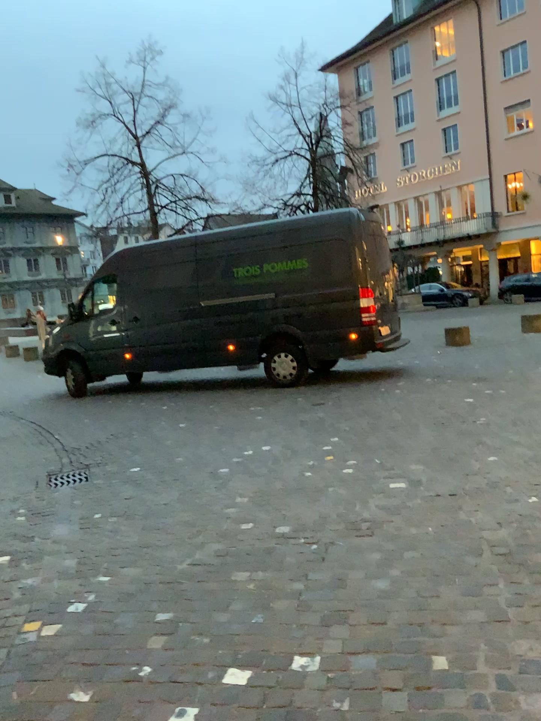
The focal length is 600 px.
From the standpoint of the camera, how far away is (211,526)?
12.6 feet

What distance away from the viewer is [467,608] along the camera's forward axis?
2498 mm

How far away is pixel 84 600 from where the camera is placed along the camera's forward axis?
300 cm

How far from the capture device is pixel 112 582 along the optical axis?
317 centimetres

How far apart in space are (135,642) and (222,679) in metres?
0.51

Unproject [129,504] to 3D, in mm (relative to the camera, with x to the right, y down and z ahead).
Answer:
(-1065, 1157, 4559)

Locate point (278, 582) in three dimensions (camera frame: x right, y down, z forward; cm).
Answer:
(5, 114, 294)

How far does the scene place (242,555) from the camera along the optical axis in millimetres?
3340

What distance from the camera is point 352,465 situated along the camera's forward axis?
4.87 meters

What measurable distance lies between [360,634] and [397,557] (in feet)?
2.34

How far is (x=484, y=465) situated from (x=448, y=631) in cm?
224

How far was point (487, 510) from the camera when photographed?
3.54 m

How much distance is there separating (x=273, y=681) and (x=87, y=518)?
2524 millimetres

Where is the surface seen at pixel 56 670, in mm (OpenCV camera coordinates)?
(-856, 1278, 2402)

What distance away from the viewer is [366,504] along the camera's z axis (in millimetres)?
3922

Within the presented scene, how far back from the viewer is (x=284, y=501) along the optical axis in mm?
4180
